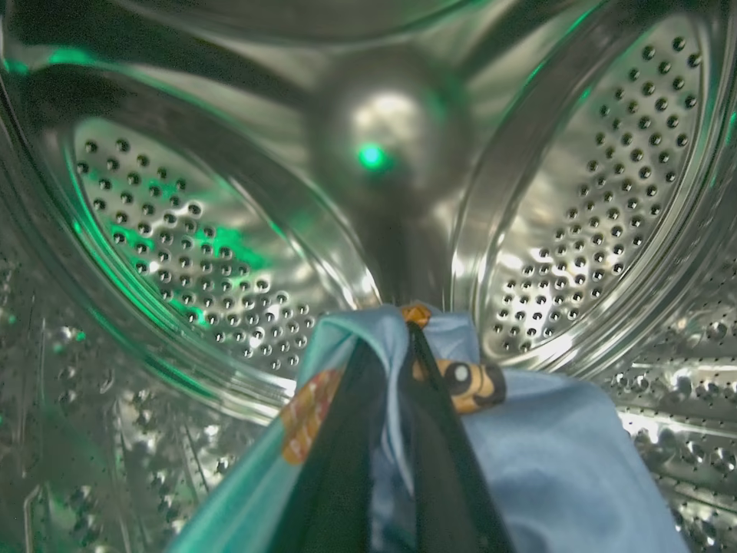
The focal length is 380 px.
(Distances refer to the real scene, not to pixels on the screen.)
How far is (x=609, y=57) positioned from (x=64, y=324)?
435mm

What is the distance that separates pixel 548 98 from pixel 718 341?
0.208 m

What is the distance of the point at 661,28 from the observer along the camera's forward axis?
22.6cm

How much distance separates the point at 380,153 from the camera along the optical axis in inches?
10.35

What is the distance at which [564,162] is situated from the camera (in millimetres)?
272

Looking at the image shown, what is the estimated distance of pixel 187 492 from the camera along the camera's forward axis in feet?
0.884

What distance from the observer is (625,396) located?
28.2 centimetres

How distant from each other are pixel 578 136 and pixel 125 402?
15.42 inches

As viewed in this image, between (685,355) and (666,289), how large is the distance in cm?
5.5

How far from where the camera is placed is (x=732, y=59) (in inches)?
8.72

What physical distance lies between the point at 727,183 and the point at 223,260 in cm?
39.2

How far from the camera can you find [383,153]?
10.36 inches

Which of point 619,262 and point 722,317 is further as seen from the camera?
point 619,262

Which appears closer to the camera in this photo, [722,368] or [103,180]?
[722,368]

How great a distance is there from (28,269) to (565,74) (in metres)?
0.401

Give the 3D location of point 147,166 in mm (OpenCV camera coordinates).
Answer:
(-163, -82, 287)

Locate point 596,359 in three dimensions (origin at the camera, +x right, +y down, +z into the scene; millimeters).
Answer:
(199, 73, 315)

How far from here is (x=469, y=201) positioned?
276 mm

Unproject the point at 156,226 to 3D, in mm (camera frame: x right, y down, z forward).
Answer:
(-167, -39, 310)

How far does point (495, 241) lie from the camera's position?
294 mm
